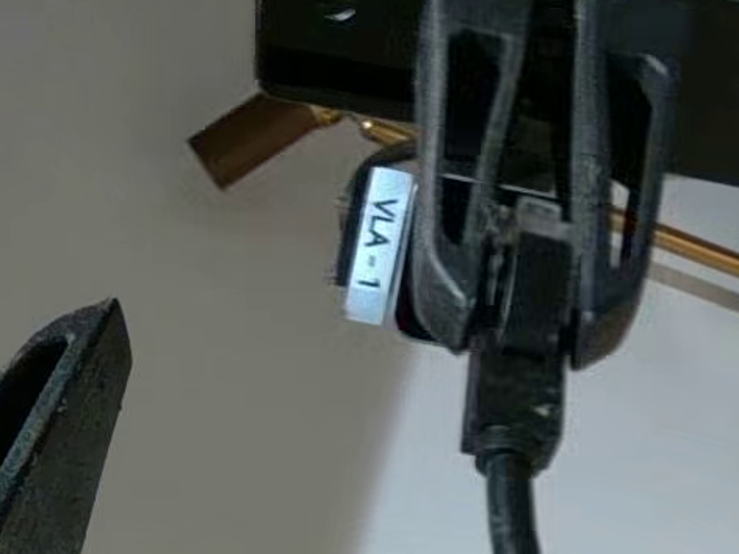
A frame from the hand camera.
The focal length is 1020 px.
Q: The spot at pixel (447, 468) and the spot at pixel (277, 138): distance? Give it in cm. A rough figure will do.
A: 19 cm.
Q: what is distance of the spot at pixel (595, 309) to the camera
Give it in cm. A rough figure will do.
A: 13 cm.
Q: If I'm looking through this camera, how far away is the spot at pixel (349, 476)? Give it in cm. A rough figure will do.
A: 48 cm.
Q: For the log: distance between the spot at pixel (77, 213) and the spot at pixel (349, 476)? Give it in cm. A rough figure will do.
A: 19 cm.
Q: Please determine how far apart the spot at pixel (111, 11) and the spot at pixel (162, 61) are. Give it in cm. A rough figure will do.
A: 4 cm.
Q: From this vantage point, how far off is the spot at pixel (447, 468)? Give it in cm. A rough figure will do.
A: 50 cm.
